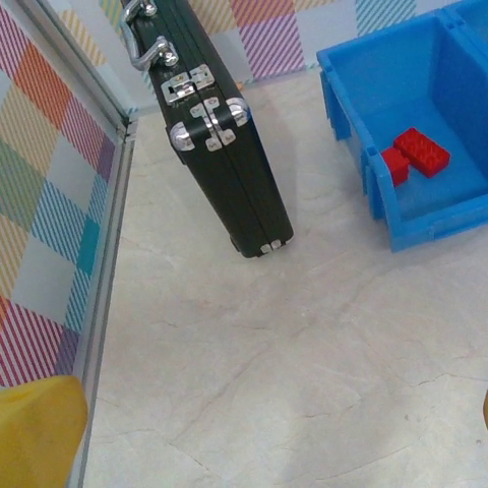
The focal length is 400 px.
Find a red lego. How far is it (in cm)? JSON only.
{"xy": [427, 157], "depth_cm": 46.9}
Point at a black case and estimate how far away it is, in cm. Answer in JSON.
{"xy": [212, 134], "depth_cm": 30.1}
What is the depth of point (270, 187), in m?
0.37
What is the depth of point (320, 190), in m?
0.51
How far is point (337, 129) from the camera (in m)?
0.52
